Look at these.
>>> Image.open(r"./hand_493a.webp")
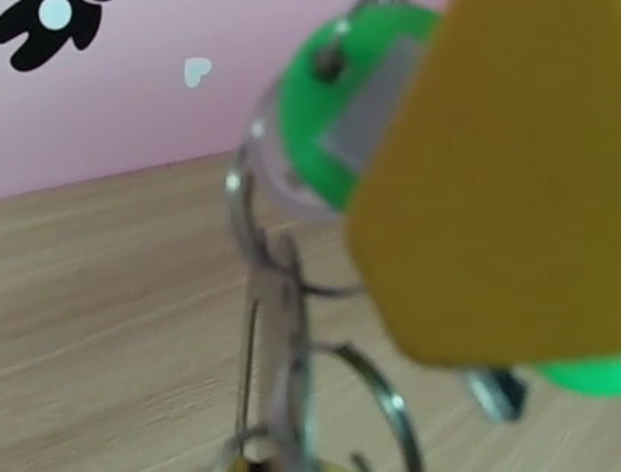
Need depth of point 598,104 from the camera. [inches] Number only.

1.3

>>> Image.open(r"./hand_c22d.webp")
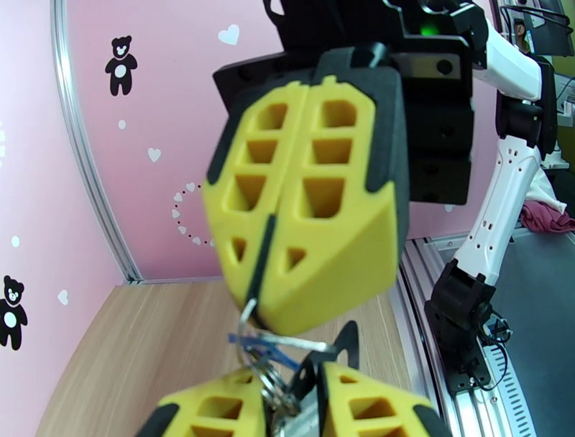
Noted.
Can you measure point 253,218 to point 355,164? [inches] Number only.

1.0

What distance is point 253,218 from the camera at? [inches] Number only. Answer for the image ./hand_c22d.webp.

2.8

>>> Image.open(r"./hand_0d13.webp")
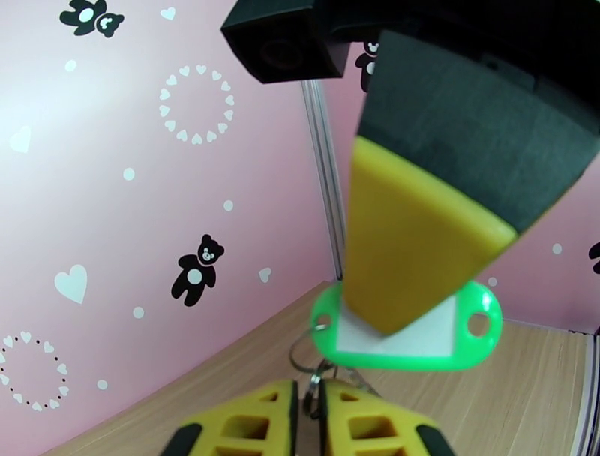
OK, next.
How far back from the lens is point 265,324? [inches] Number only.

28.3

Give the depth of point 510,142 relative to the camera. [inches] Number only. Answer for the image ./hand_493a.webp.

1.5

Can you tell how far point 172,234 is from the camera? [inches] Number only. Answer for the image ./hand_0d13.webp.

22.3

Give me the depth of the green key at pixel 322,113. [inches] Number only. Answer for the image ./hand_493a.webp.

2.3

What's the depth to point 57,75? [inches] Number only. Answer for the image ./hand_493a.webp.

20.5

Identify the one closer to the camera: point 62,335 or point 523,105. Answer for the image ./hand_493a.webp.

point 523,105

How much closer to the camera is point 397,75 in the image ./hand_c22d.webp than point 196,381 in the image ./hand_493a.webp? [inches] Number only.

13.9

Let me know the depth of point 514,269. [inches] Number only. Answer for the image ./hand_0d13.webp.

22.0

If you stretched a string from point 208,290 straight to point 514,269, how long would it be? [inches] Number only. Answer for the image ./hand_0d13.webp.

25.7

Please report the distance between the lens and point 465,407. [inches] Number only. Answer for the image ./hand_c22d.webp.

12.0

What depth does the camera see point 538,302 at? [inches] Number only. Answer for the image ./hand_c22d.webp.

16.2

